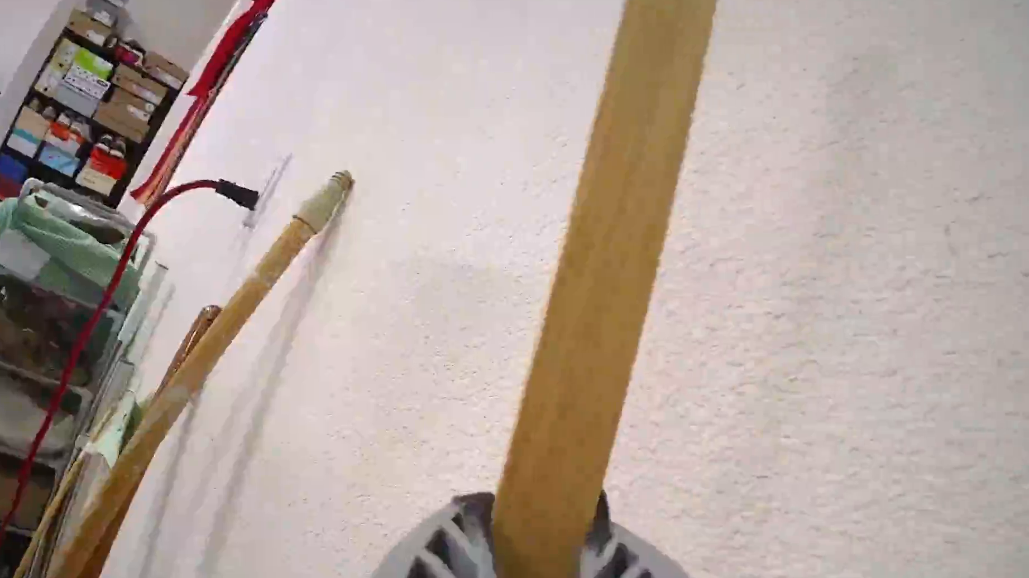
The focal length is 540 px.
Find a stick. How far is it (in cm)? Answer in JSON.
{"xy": [572, 404], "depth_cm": 10.6}
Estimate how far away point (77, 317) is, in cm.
104.1
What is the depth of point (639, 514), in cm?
22.5
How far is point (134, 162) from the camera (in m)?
2.819
